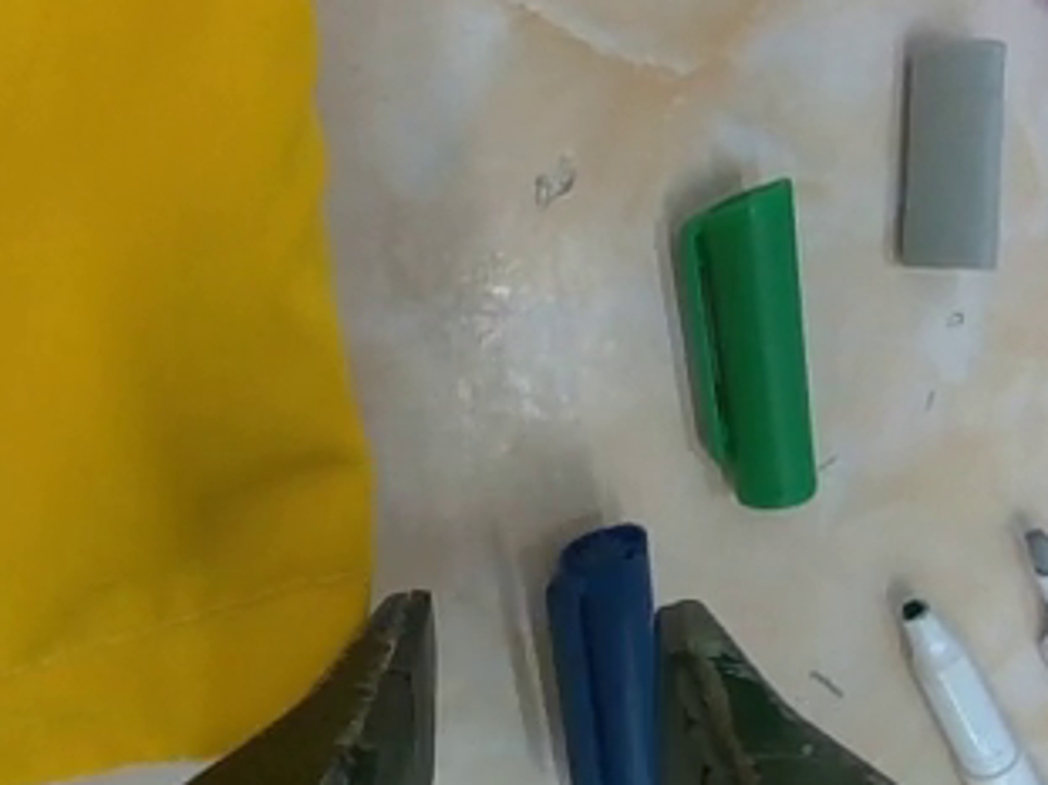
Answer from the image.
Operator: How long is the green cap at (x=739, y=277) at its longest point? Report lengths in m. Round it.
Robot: 0.04 m
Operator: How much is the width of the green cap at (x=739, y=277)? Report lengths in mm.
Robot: 14 mm
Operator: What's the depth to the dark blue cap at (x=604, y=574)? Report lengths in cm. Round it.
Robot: 16 cm
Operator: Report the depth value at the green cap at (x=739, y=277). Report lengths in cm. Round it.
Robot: 17 cm
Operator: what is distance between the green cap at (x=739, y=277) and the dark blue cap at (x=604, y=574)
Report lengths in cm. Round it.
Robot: 4 cm
